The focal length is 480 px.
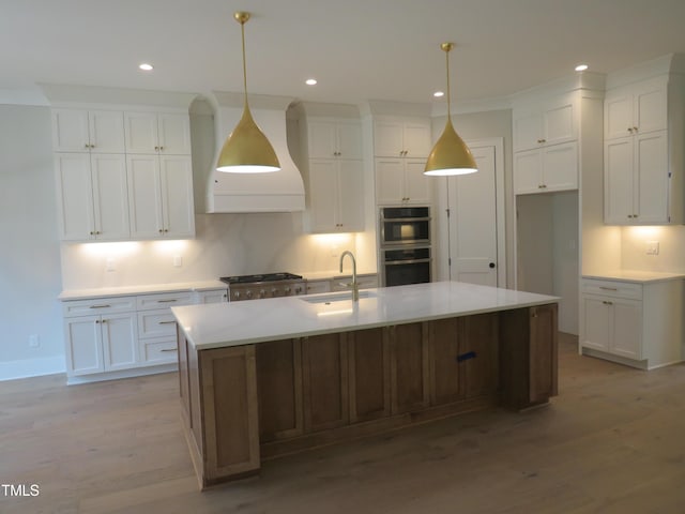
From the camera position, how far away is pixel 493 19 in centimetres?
333

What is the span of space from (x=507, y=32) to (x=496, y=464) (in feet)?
9.86

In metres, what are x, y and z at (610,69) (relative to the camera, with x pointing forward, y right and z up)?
(4.60, 2.57, 1.80)

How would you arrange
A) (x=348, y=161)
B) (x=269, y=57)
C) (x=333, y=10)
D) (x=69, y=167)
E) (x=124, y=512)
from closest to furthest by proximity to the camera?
(x=124, y=512)
(x=333, y=10)
(x=269, y=57)
(x=69, y=167)
(x=348, y=161)

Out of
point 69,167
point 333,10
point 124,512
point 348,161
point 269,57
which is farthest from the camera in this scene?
point 348,161

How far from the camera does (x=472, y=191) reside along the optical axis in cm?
563

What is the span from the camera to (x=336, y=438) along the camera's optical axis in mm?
3137

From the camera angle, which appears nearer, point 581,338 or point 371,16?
point 371,16

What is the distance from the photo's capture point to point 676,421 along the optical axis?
10.9ft

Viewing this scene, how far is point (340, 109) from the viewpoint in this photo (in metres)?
5.54

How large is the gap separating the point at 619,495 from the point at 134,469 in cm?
271

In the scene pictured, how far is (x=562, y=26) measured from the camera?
138 inches

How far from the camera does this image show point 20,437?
11.1 ft

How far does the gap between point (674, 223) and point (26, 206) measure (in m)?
6.24

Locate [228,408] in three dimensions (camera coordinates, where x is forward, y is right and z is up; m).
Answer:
(2.63, -0.63, -0.83)

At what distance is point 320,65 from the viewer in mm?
4184

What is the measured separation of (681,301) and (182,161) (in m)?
5.17

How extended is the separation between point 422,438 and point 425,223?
10.2ft

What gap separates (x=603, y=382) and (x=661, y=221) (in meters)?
1.63

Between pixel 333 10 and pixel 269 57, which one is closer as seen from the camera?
pixel 333 10

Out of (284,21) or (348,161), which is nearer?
(284,21)

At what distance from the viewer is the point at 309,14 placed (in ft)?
10.3

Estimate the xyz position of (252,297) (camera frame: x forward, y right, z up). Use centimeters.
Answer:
(494, -93, -41)
